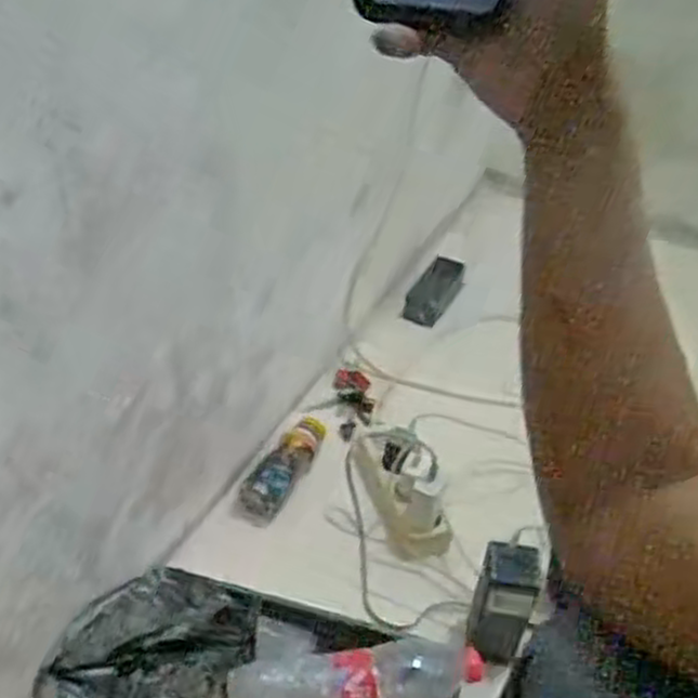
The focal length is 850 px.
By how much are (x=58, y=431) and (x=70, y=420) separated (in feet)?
0.050

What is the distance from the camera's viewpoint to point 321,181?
118.6 centimetres

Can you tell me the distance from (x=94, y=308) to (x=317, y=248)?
2.128 ft

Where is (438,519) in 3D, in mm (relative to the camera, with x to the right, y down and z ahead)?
(105, 199, 982)

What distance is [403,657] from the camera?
76.8 cm

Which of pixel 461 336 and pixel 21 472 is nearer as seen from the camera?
pixel 21 472

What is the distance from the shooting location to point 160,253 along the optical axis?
1.237 m

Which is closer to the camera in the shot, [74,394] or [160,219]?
[74,394]

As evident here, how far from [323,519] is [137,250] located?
47.8 centimetres

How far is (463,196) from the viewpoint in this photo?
1.350m

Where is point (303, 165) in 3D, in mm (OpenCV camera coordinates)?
(-61, -246, 1143)

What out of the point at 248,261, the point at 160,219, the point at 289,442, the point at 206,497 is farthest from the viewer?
the point at 248,261

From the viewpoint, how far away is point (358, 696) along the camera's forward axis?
0.748m

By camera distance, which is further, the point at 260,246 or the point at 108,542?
the point at 260,246

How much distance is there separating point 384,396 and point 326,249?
10.72 inches

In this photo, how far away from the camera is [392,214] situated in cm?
132.4

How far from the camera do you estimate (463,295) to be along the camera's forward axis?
1390 millimetres

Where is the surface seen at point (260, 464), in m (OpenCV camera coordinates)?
(-0.105, 0.137, 0.999)

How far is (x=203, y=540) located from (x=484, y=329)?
61.3cm

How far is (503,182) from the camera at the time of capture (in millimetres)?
1372

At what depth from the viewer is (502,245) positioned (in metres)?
1.398

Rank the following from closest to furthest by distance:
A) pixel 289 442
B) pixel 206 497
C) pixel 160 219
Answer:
pixel 206 497, pixel 289 442, pixel 160 219

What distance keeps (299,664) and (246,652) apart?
51mm
